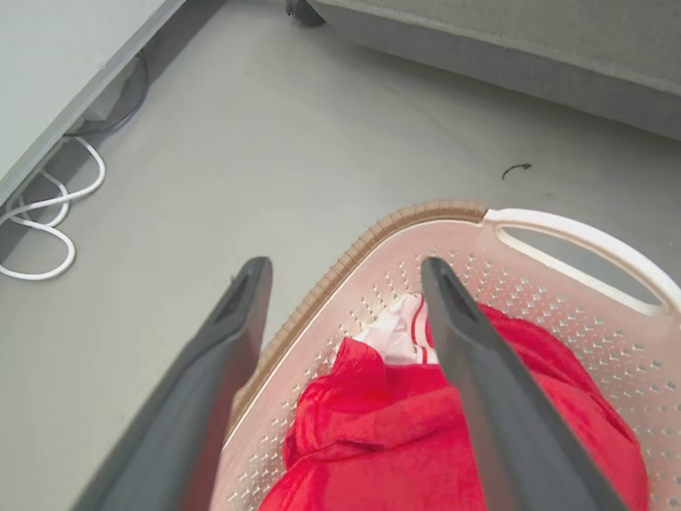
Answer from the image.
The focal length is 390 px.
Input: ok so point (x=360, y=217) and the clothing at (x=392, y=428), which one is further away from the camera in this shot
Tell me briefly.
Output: Of the pair point (x=360, y=217) and the clothing at (x=392, y=428), the one farther out is point (x=360, y=217).
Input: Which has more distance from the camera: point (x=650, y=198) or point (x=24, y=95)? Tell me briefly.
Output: Of point (x=24, y=95) and point (x=650, y=198), the more remote from the camera is point (x=24, y=95).
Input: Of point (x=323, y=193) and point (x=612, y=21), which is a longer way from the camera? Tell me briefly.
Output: Of point (x=323, y=193) and point (x=612, y=21), the one farther from the camera is point (x=323, y=193).
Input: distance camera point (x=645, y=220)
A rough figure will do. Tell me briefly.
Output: Point (x=645, y=220) lies at roughly 0.35 m from the camera.
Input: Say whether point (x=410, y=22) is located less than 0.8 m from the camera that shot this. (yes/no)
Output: Yes.
